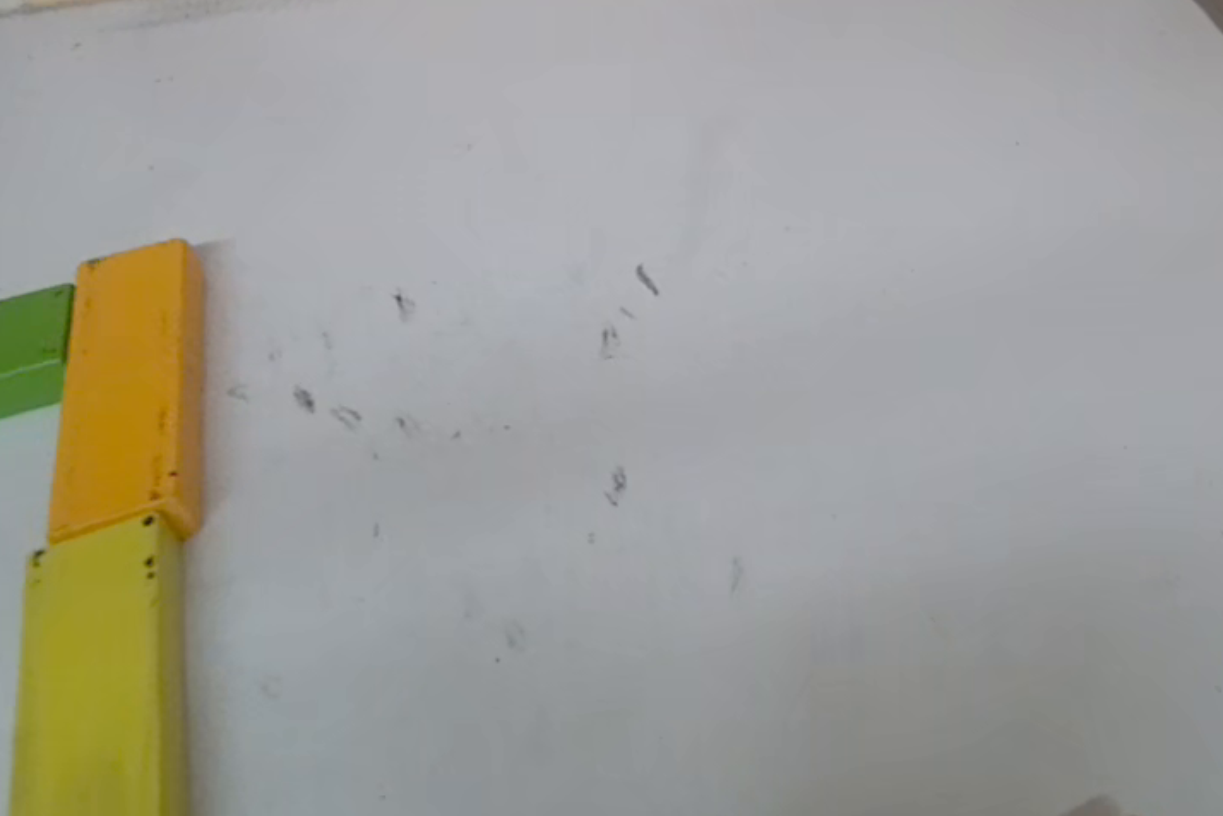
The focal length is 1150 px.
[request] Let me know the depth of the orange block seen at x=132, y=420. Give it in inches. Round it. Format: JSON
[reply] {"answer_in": 12}
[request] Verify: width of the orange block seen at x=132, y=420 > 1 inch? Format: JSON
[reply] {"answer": true}
